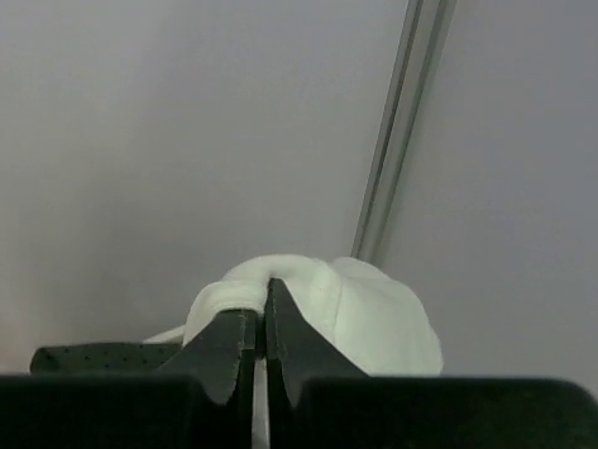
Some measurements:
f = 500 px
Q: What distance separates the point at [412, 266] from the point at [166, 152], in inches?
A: ~12.5 in
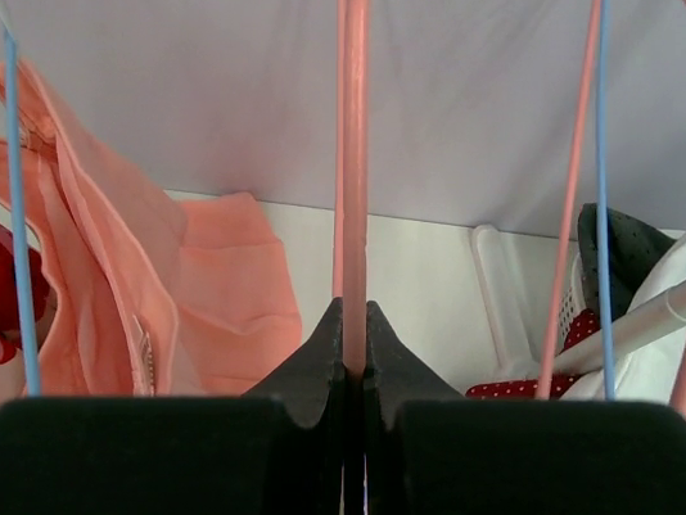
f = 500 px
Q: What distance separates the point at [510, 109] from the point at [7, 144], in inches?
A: ~14.1 in
